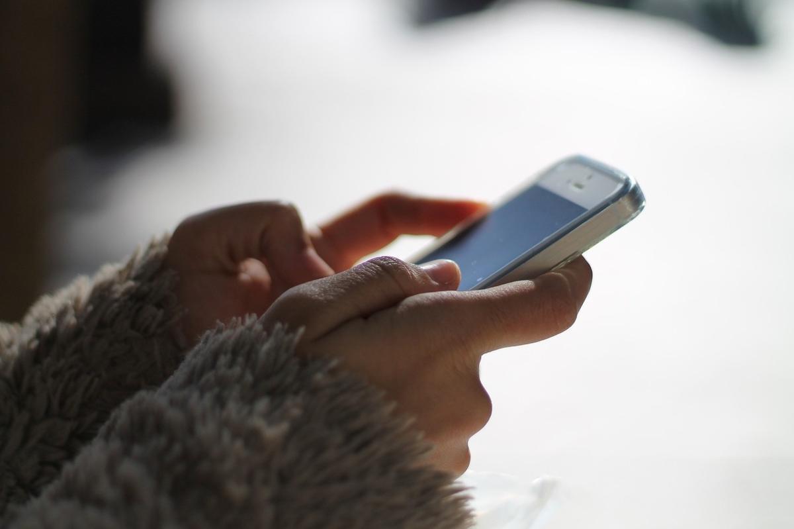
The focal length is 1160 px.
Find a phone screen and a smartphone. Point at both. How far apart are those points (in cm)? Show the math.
Phone screen: pixel (505, 234), depth ≈ 42.0 cm
Smartphone: pixel (540, 224), depth ≈ 40.7 cm
Gap across the image ≈ 1.1 cm
Depth gap = 42.0 - 40.7 = 1.3 cm
Total distance = sqrt(gap across the image^2 + depth gap^2) = sqrt(1.1^2 + 1.3^2) = 1.7 cm
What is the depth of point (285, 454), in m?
0.305
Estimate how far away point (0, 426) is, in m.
0.383
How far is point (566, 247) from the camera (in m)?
0.386
